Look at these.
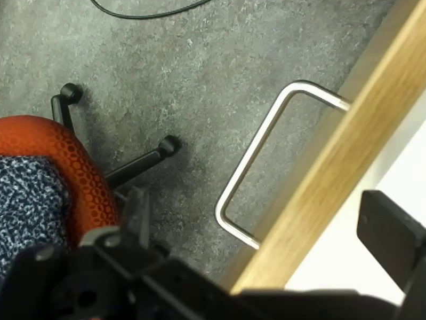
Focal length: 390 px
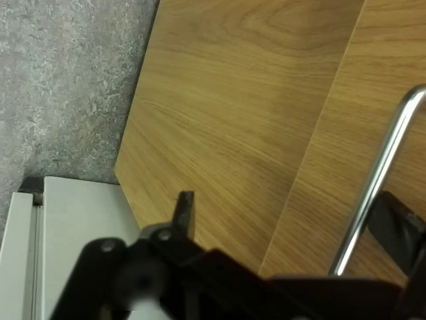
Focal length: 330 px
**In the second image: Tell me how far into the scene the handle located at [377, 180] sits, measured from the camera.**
The handle located at [377, 180] appears at a camera distance of 15.0 cm.

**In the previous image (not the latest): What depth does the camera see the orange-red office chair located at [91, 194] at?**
The scene depth at the orange-red office chair located at [91, 194] is 66.5 cm.

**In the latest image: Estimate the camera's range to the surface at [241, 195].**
The scene depth at the surface at [241, 195] is 29.8 cm.

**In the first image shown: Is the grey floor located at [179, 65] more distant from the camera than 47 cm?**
Yep

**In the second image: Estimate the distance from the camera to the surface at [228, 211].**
In camera coordinates, the surface at [228, 211] has a depth of 31.3 cm.

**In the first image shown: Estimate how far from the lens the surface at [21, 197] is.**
Relative to the camera, the surface at [21, 197] sits at a depth of 59.8 cm.

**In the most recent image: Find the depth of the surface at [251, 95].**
The picture puts the surface at [251, 95] at a depth of 31.6 cm.

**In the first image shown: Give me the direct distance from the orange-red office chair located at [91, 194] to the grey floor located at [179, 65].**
The straight-line distance between the orange-red office chair located at [91, 194] and the grey floor located at [179, 65] is 50.3 cm.

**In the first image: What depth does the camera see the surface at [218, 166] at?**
The distance between the lens and the surface at [218, 166] is 107.1 cm.

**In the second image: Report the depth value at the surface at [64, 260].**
The surface at [64, 260] lies at roughly 52.1 cm from the camera.

